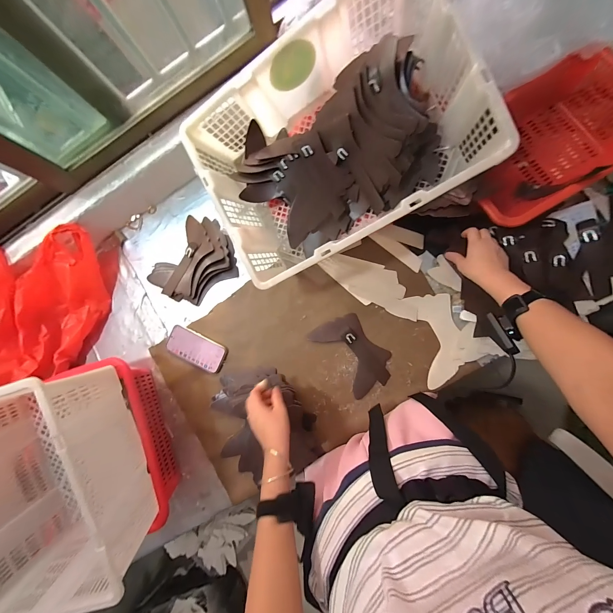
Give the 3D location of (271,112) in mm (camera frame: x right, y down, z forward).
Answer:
(-74, -411, 569)

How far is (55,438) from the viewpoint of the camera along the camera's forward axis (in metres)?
0.412

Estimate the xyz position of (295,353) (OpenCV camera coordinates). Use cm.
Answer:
(-2.7, 11.9, 67.6)

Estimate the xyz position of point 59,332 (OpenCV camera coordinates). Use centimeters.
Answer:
(-65.8, 6.8, 71.5)

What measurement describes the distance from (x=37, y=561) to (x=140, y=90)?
105.8cm

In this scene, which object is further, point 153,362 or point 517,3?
point 153,362

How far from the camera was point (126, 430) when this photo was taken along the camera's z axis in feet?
1.848

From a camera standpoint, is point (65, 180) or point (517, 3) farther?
point (65, 180)

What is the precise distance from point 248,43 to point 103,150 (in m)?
0.394

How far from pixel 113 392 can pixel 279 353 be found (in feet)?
1.178

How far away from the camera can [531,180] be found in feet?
1.974

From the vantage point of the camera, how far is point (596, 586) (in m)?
0.189

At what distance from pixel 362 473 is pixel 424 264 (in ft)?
1.542

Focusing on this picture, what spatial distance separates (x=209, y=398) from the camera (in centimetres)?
69.4

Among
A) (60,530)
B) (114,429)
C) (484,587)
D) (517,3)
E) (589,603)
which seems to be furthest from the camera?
(60,530)

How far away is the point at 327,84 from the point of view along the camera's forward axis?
0.565 m

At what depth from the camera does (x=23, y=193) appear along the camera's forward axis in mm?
657

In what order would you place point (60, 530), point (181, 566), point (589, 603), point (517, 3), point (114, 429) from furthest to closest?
point (181, 566)
point (60, 530)
point (114, 429)
point (517, 3)
point (589, 603)

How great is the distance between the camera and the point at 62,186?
62.6 cm

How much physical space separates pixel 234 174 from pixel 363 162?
286 mm

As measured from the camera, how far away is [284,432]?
47.6 cm

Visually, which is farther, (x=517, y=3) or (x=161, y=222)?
(x=161, y=222)

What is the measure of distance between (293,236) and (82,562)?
754 millimetres
